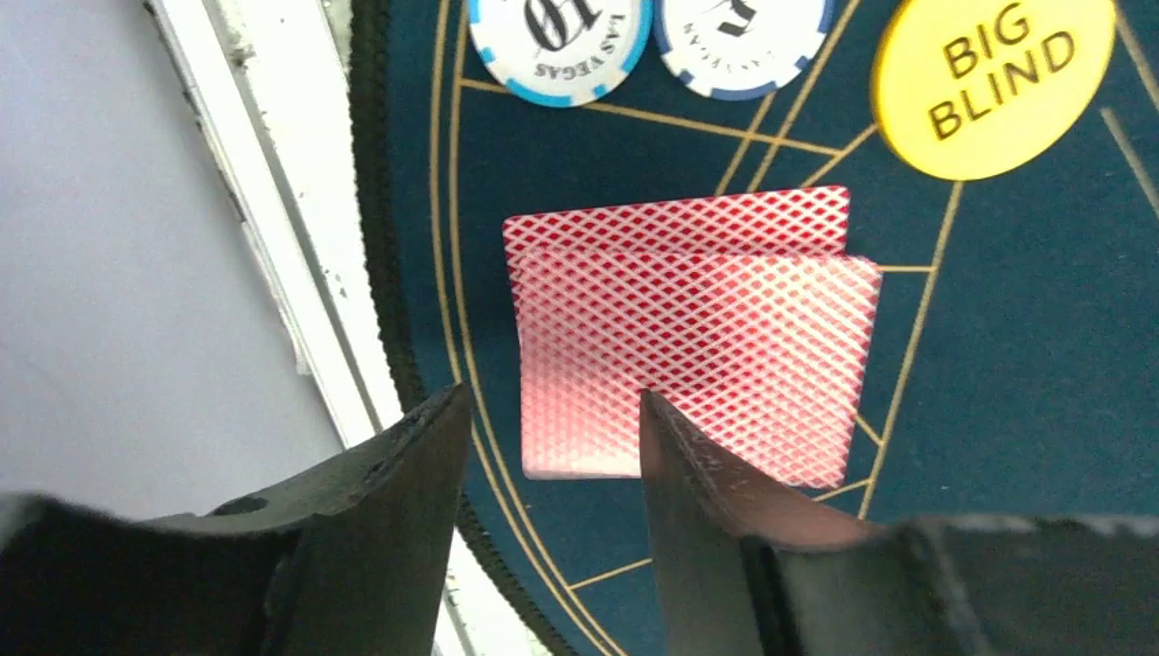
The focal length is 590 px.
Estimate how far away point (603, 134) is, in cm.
14.3
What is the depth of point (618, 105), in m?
0.140
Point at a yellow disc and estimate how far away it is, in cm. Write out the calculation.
Pixel: (991, 64)
Opposite edges: (872, 90), (1095, 90)
Apparent size = 1095 − 872 = 223 px
Actual size ≈ 5.0 cm
Depth = focal length × actual size ÷ apparent size = 590 × 5.0 ÷ 223 = 13.2 cm
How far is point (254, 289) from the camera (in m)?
0.175
